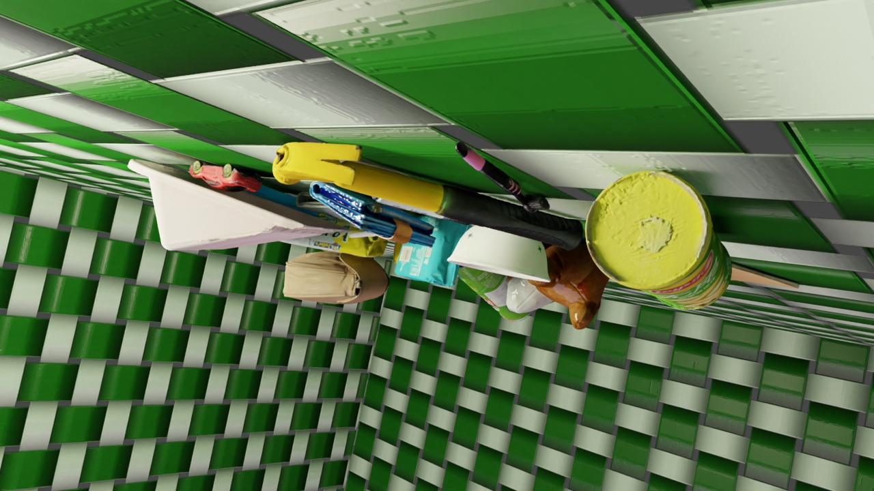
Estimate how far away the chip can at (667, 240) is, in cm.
45.9
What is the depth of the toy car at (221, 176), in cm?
79.1
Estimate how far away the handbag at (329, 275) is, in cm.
110.5
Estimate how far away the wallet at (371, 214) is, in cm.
74.4
